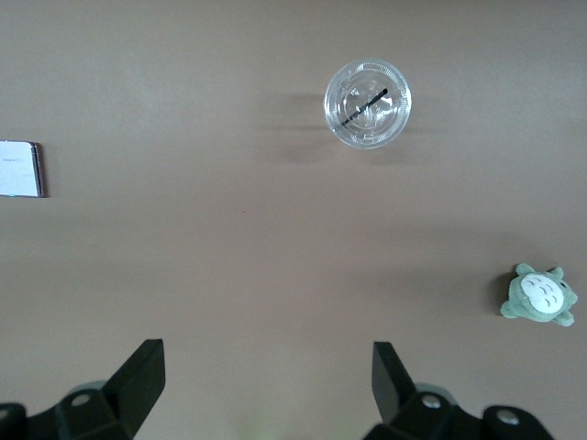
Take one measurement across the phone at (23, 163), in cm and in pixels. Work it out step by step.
True span ≈ 8.6 cm
Edge pixels: (23, 141), (23, 196)
Apparent span = 196 − 141 = 55 px
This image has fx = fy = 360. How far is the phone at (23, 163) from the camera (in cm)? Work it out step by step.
Depth = focal length × true span / apparent span = 360 × 8.6 / 55 = 56.3 cm
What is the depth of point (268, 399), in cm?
64.6
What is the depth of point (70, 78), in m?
0.53
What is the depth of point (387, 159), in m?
0.55
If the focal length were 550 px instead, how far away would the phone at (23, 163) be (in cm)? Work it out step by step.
Depth = focal length × true span / apparent span = 550 × 8.6 / 55 = 86.0 cm
